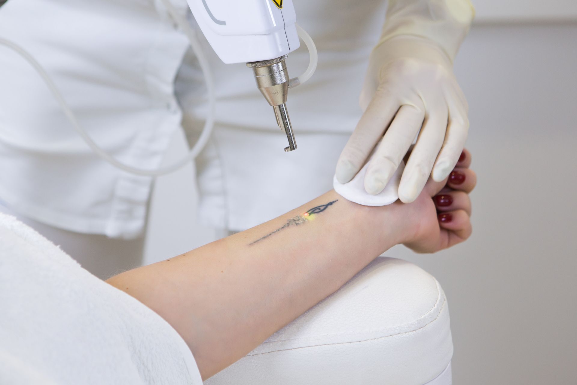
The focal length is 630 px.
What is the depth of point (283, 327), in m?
0.69
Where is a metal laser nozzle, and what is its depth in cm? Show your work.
Position in the image: (275, 92)
Edges: (266, 60), (292, 149)
Size in pixels = √((292 - 266)² + (149 - 60)²) = 93 px
Real size ≈ 10.0 cm
Depth = focal length · real size / size in pixels = 630 · 10.0 / 93 = 67.7 cm
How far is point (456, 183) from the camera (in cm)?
97.4
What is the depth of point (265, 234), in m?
0.78
